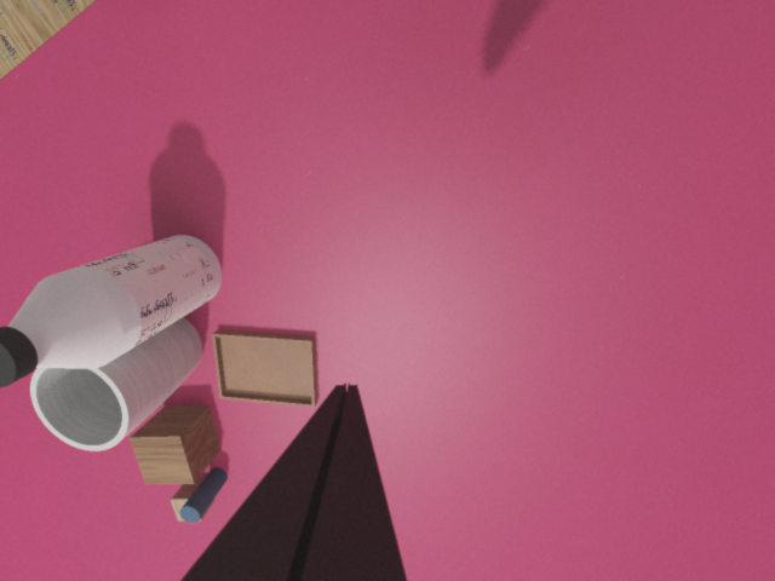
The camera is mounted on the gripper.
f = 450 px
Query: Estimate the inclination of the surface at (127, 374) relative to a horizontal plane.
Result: 90°.
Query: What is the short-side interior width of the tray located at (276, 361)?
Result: 62 millimetres.
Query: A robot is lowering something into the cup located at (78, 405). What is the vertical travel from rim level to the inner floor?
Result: 106 millimetres.
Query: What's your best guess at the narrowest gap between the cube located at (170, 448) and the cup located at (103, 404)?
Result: 31 millimetres.
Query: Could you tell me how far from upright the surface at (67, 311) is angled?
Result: 28°.
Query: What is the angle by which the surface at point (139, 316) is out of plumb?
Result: 0°.
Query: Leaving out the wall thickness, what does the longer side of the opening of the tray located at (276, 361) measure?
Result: 89 millimetres.
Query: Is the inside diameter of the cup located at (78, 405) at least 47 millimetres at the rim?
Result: Yes.
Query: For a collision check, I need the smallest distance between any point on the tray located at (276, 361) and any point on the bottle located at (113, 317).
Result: 28 millimetres.
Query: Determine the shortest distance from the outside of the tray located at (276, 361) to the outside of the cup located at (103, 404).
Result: 17 millimetres.
